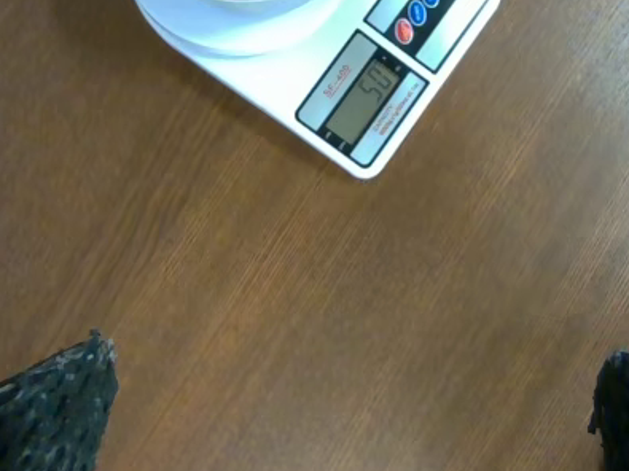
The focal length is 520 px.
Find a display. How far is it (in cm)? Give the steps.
Position in the image: (371, 89)
Endpoints: (337, 136), (387, 67)
Apparent size = sqrt((387 - 337)^2 + (136 - 67)^2) = 85 px
Physical size ≈ 5.2 cm
Distance = focal length * physical size / apparent size = 520 * 5.2 / 85 = 31.8 cm
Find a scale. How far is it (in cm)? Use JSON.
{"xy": [347, 70], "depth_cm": 31.7}
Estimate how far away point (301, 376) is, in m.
0.32
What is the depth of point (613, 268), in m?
0.33
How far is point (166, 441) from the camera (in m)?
0.32
